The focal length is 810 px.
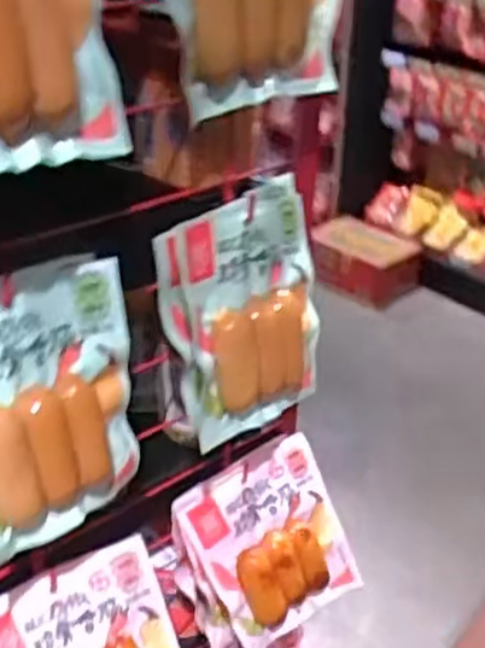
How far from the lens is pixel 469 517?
1982mm

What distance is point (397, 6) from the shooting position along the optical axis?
8.990 ft

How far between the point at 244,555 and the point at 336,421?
1.673 m

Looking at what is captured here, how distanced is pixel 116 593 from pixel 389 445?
5.774ft

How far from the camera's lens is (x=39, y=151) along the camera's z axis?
14.45 inches

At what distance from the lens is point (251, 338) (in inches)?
21.06

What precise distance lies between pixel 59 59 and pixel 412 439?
2.022 meters

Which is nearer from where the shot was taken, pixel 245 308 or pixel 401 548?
pixel 245 308

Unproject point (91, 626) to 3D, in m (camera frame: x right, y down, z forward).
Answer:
(-0.103, 0.205, 0.528)

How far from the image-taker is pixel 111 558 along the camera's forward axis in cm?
53.8

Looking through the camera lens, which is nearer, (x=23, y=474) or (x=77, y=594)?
(x=23, y=474)

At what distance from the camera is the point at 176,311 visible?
0.519m

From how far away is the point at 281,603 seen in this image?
24.79 inches

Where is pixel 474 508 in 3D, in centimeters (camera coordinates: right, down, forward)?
(59.3, 47.2, 201.1)

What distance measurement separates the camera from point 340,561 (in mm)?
664

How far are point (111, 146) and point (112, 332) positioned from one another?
4.52 inches

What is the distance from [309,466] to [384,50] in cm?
235.9

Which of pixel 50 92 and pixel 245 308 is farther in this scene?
pixel 245 308

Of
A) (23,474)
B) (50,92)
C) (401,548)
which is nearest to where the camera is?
(50,92)

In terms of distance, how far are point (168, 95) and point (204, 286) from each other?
0.107 meters

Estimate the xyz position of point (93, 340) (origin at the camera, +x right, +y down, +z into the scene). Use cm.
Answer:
(-8.3, 1.1, 46.1)

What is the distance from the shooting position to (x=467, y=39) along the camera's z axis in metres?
2.727

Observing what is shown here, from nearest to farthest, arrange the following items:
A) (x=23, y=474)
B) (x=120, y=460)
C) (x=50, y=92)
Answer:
(x=50, y=92) < (x=23, y=474) < (x=120, y=460)
